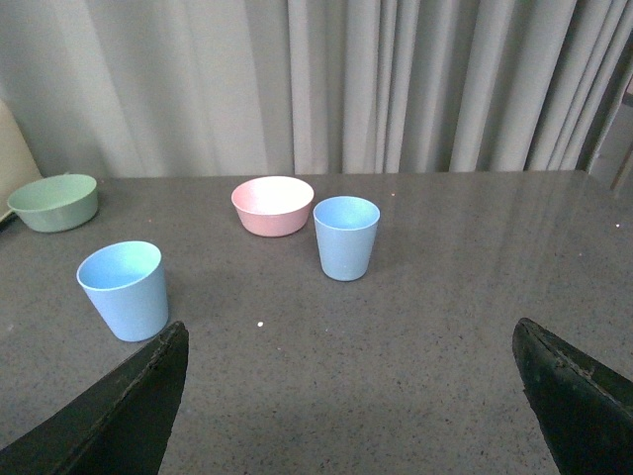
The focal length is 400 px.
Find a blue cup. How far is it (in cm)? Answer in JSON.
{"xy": [346, 220], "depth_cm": 49.2}
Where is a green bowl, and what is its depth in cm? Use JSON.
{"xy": [75, 205], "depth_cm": 57.2}
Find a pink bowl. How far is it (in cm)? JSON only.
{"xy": [271, 205], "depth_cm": 62.5}
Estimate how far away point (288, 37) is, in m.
0.612
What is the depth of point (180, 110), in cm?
68.3
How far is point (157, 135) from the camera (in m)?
0.700
